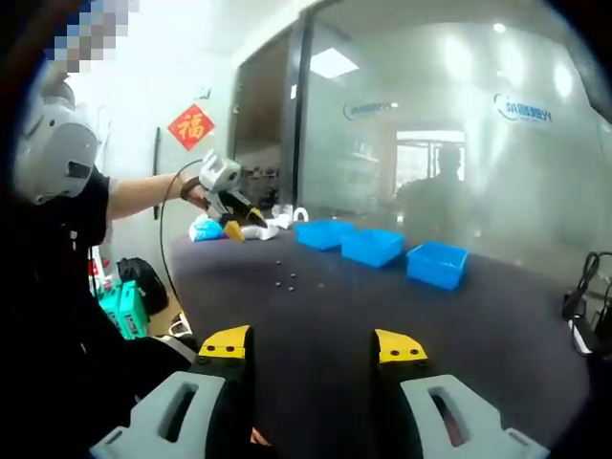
Q1. Is it the point at (281, 401) or the point at (271, 67) that's closer to the camera?
A1. The nearer to the camera, of the point at (281, 401) and the point at (271, 67), is the point at (281, 401).

Q2. I need to know which of the point at (377, 152) and the point at (269, 199) is farther from the camera.
A2. From the camera's viewpoint, the farther of the point at (377, 152) and the point at (269, 199) is the point at (269, 199).

Q3. Out of the point at (193, 206) and the point at (472, 180), which one is the farther away?
A3. Of the point at (193, 206) and the point at (472, 180), the one farther from the camera is the point at (193, 206).

Q4. Give me the range from the camera to the point at (228, 136).
A4. From where the picture was taken, the point at (228, 136) is about 158 cm away.

